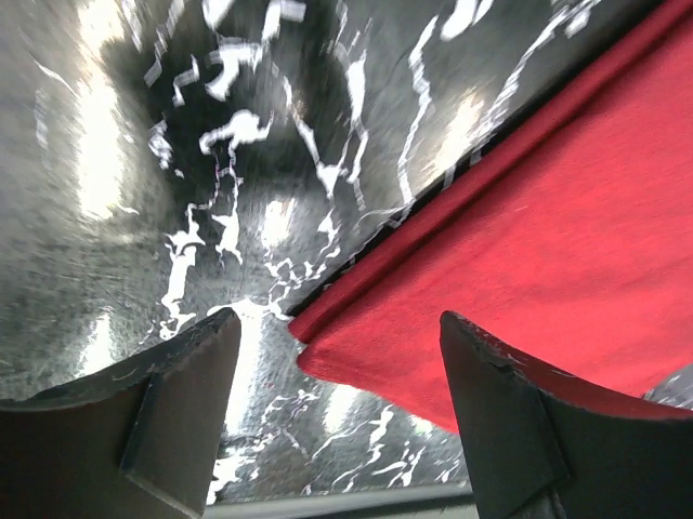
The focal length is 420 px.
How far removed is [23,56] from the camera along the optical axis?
0.110 m

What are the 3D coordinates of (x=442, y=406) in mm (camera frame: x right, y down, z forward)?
(55, 84, 247)

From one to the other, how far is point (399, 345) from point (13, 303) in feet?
0.518

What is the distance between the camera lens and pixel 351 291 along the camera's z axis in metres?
0.176

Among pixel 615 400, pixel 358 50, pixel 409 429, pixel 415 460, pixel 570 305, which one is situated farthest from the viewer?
pixel 415 460

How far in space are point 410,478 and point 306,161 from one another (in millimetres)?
256

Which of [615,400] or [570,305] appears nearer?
[615,400]

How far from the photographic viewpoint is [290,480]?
10.37 inches

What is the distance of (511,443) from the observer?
0.083 m

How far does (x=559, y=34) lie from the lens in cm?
14.5

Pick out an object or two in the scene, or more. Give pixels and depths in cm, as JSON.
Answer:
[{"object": "napkin", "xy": [519, 250], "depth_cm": 19.6}, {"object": "desk", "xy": [217, 162], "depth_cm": 13.9}]

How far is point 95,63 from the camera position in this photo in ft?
0.377

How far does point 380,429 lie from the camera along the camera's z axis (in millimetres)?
257

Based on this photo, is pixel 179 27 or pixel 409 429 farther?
pixel 409 429

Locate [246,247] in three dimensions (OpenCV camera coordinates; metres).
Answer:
(-0.039, -0.006, 0.160)

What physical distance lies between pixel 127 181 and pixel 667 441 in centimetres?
14.6

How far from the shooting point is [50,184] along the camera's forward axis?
0.129m

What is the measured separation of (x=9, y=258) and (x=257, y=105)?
0.319 ft
